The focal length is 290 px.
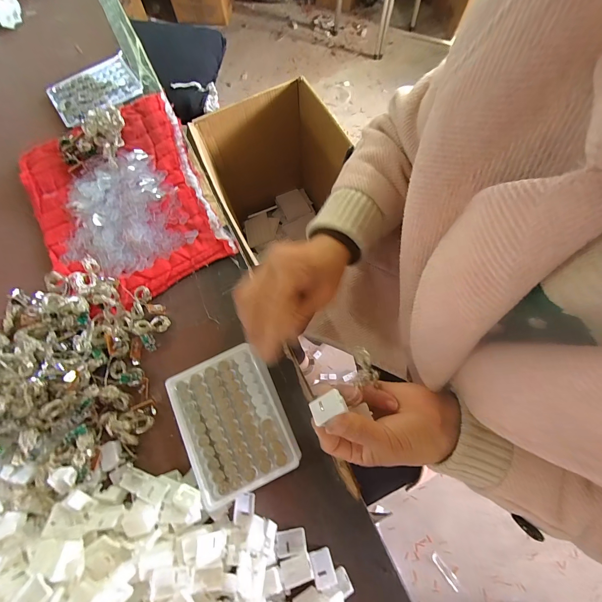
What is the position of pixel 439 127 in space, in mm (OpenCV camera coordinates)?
(91, -114, 193)

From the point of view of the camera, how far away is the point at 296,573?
265mm

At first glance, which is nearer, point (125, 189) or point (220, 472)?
point (220, 472)

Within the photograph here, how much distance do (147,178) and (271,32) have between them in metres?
1.714

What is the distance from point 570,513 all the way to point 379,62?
6.013 feet

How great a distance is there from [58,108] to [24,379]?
421 mm

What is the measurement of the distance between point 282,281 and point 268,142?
0.813m

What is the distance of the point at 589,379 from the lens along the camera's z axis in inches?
6.28

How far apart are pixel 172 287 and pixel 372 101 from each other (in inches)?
59.57

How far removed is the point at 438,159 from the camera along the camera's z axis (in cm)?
20.0

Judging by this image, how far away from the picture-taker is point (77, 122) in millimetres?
444

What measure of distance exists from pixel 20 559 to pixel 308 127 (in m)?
1.045

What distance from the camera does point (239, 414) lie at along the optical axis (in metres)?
0.298

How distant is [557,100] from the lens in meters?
0.158

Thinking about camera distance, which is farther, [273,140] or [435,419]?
[273,140]

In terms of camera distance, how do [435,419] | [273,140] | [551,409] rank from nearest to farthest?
1. [551,409]
2. [435,419]
3. [273,140]

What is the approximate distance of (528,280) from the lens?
166 millimetres

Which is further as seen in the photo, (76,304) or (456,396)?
(76,304)

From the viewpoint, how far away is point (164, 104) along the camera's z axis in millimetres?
449

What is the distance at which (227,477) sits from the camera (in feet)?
0.907

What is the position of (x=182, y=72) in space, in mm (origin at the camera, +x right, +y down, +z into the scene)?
(-339, -654, 843)

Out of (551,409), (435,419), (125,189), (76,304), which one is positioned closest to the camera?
(551,409)

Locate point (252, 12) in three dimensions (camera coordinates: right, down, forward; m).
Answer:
(-0.267, -1.579, 1.610)
